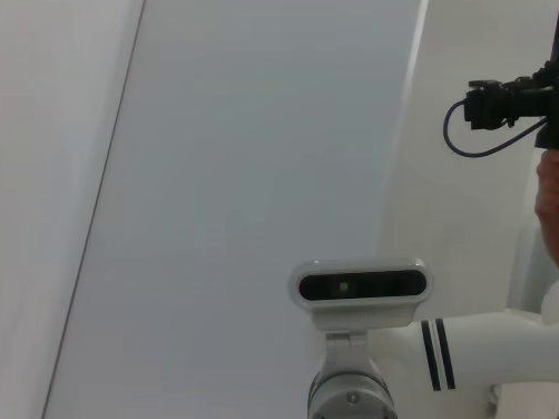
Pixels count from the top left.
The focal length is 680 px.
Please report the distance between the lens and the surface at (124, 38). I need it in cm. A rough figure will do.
94 centimeters.
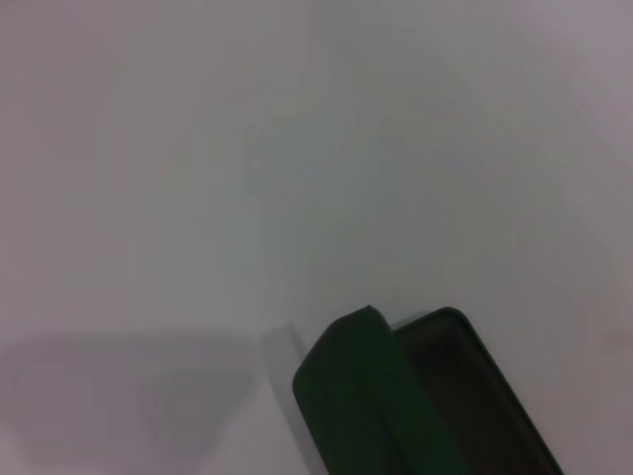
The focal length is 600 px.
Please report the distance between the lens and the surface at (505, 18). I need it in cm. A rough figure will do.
42 centimeters.
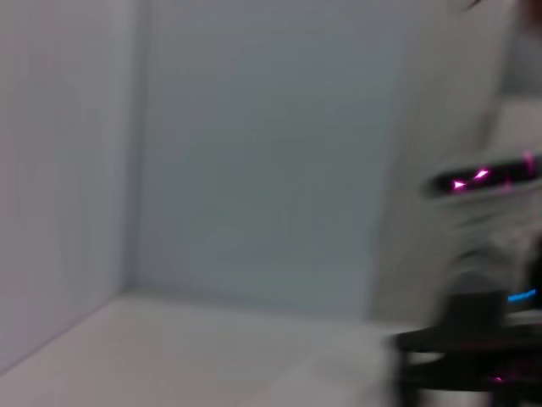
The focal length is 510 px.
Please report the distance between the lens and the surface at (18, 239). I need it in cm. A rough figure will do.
59 centimeters.
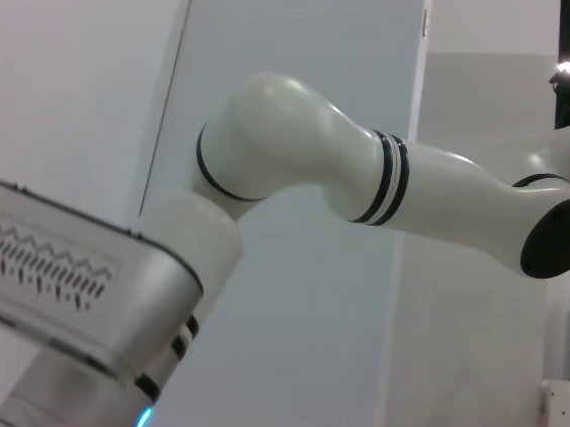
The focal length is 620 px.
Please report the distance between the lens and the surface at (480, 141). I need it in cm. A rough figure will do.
214 centimeters.
